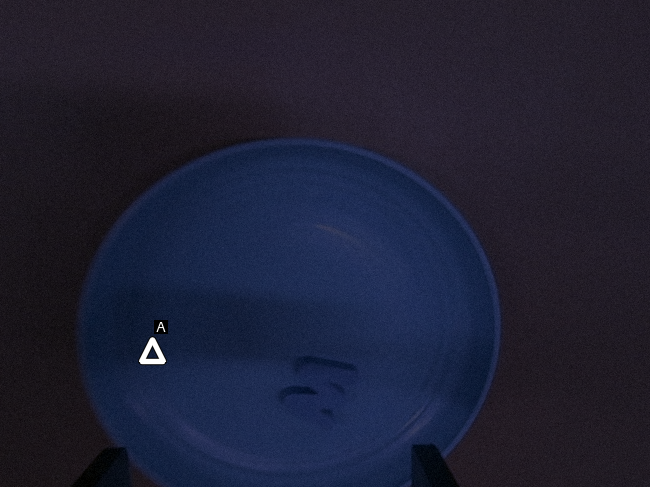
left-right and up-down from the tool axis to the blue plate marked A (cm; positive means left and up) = [6.4, 1.5]
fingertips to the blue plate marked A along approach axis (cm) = 7.8
